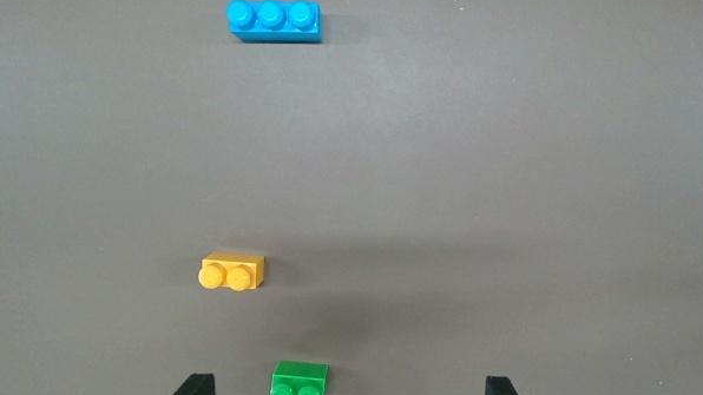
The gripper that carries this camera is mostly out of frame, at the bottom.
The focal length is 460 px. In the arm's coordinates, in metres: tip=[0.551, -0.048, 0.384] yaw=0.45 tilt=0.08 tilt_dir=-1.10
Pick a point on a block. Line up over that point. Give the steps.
Block: pixel (255, 20)
Going straight down, the gripper lands at: (372, 211)
Gap right in the picture ≈ -0.116 m
Gap up in the picture ≈ 0.210 m
Picture right, in the arm's axes = (cos(yaw), sin(yaw)) = (cos(0.45), sin(0.45)) = (0.900, 0.435)
Picture up, in the arm's axes = (-sin(yaw), cos(yaw)) = (-0.435, 0.900)
Move = gap right · picture right + gap up · picture up = -0.116 · (0.900, 0.435) + 0.210 · (-0.435, 0.900) = (-0.196, 0.139) m
Goal = tip + move = (0.551, -0.048) + (-0.196, 0.139) = (0.355, 0.091) m
Distance to move = √((-0.196)² + 0.139²) = 0.240 m
Already lined up (within 0.02 m)? 0.240 ≥ 0.02, so no
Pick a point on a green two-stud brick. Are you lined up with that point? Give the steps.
Green two-stud brick: pixel (297, 380)
Going straight down, the gripper lands at: (372, 211)
Gap right in the picture ≈ -0.092 m
Gap up in the picture ≈ -0.195 m
Picture right, in the arm's axes = (cos(yaw), sin(yaw)) = (cos(0.45), sin(0.45)) = (0.900, 0.435)
Picture up, in the arm's axes = (-sin(yaw), cos(yaw)) = (-0.435, 0.900)
Move = gap right · picture right + gap up · picture up = -0.092 · (0.900, 0.435) + (-0.195) · (-0.435, 0.900) = (0.002, -0.216) m
Goal = tip + move = (0.551, -0.048) + (0.002, -0.216) = (0.553, -0.264) m
Distance to move = √(0.002² + (-0.216)²) = 0.216 m
Lined up (within 0.02 m)? 0.216 ≥ 0.02, so no
